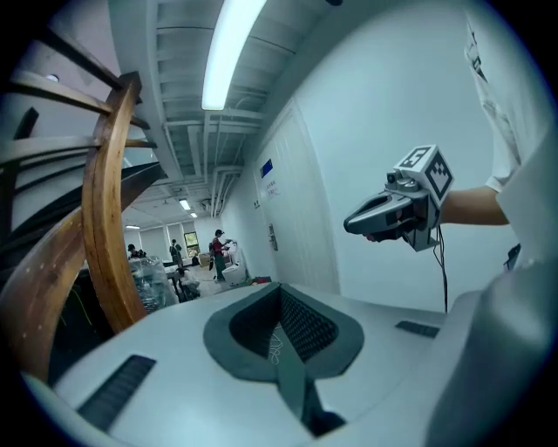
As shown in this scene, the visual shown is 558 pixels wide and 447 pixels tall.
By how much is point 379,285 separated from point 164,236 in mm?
6315

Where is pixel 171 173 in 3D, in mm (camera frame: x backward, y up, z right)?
(-1830, 805, -1865)

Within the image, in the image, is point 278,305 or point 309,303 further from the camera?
point 278,305

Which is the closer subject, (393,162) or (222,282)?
(393,162)

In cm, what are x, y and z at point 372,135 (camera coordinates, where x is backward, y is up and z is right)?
(-52.2, 43.2, 48.0)

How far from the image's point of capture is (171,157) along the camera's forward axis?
144.9 centimetres

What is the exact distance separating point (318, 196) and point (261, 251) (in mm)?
1545

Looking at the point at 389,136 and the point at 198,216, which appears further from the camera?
the point at 198,216

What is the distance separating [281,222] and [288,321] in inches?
53.55

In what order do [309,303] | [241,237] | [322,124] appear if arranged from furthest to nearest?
[241,237]
[322,124]
[309,303]

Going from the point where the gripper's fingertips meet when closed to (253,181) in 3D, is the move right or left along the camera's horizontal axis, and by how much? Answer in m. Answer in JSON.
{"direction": "left", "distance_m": 0.400}

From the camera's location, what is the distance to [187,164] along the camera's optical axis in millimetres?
2140

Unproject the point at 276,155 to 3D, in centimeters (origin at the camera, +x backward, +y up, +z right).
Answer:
(-127.1, 65.7, -2.4)

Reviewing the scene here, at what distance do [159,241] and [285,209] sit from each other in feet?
18.409

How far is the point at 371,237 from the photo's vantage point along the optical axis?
0.211 meters

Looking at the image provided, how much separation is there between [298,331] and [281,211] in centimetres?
133.9

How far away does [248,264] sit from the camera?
3257 millimetres

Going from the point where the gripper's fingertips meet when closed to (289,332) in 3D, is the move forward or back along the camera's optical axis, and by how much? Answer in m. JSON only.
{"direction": "back", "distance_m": 0.024}

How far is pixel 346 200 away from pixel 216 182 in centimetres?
261.2

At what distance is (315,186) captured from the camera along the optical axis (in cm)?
94.0

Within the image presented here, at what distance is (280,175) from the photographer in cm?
128.8

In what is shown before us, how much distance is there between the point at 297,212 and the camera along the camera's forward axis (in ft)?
3.846

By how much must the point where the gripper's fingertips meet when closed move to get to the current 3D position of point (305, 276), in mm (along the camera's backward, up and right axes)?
(-1136, -515, 258)

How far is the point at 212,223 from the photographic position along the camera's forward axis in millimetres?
4804

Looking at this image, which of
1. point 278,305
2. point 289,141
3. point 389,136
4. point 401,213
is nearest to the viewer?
point 278,305

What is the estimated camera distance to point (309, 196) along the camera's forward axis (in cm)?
101.6

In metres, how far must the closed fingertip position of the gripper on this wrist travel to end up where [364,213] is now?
0.154
